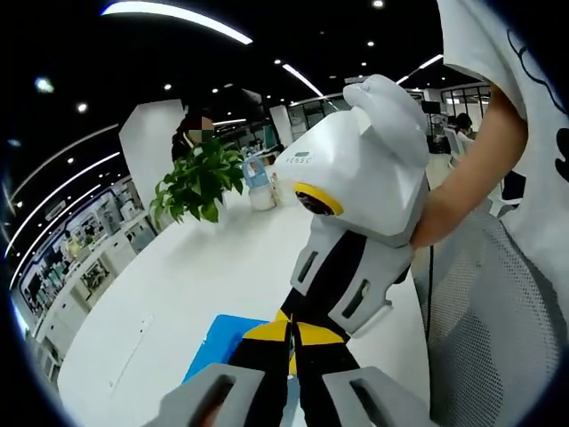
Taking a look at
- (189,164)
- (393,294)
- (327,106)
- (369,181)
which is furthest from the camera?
(327,106)

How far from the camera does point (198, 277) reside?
45.2 centimetres

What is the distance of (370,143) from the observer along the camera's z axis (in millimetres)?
67

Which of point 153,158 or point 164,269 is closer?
point 164,269

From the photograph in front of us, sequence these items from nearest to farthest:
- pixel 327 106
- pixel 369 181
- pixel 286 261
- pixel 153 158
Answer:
pixel 369 181 → pixel 286 261 → pixel 153 158 → pixel 327 106

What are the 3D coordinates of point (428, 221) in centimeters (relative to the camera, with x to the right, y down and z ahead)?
(9.8, -0.6, 11.2)

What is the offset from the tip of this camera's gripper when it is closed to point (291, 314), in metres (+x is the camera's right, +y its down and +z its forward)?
(-0.007, 0.007, 0.020)

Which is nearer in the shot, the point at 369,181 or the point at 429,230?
the point at 369,181

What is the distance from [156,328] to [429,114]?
5.838m

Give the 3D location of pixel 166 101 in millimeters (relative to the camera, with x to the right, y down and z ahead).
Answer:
(-2286, -2275, 2155)

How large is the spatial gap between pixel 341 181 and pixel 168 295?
54.0cm

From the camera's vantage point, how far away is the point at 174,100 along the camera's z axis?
230.6 cm

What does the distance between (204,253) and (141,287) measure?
0.929ft

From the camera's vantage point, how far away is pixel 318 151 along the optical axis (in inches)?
2.81

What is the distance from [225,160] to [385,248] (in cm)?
60.3

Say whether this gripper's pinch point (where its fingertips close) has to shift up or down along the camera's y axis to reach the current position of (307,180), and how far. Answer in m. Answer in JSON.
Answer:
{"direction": "up", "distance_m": 0.079}

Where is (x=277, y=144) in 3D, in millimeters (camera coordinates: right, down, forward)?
(-183, -900, 1835)

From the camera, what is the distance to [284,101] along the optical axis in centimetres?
482.2

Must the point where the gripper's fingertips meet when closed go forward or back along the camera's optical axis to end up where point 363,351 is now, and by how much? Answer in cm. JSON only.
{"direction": "forward", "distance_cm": 9.0}

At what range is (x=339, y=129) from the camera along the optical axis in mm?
70

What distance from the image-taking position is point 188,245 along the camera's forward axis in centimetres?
63.8

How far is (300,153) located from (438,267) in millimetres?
303

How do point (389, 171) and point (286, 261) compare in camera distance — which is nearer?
point (389, 171)

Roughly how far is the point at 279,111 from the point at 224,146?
5.515 metres

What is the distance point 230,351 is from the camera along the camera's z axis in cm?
24.4

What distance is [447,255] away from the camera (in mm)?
226

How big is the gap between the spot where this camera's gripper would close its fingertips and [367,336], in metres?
0.175
